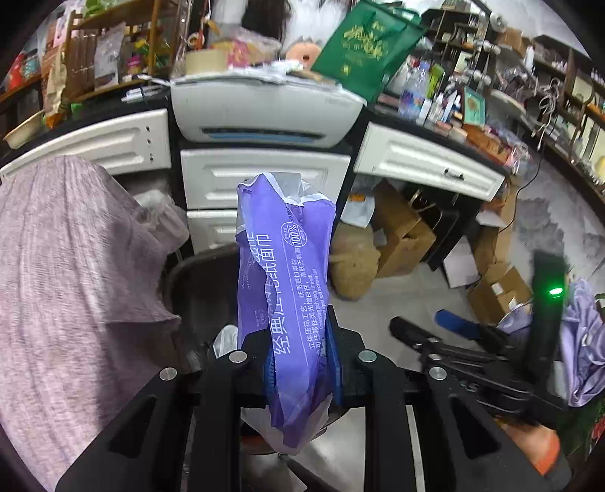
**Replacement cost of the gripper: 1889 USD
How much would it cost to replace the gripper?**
Replacing the gripper would cost 1889 USD.

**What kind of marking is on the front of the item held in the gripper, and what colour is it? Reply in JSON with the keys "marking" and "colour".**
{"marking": "printed Chinese text", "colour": "white"}

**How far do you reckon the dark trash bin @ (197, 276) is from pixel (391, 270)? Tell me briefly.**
Measured point to point, the dark trash bin @ (197, 276) and pixel (391, 270) are 96 centimeters apart.

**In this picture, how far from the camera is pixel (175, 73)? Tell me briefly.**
The estimated depth of pixel (175, 73) from the camera is 35 centimeters.

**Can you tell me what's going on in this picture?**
A black gripper holds a purple plastic wrapper over a dark bin in a cluttered room with white drawers, cardboard boxes and crowded shelves.

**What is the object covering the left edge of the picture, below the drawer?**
It is a greyish-pink piece of fabric draped over something.

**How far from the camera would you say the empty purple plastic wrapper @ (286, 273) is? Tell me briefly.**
Looking through the camera, the empty purple plastic wrapper @ (286, 273) is about 10 centimeters away.

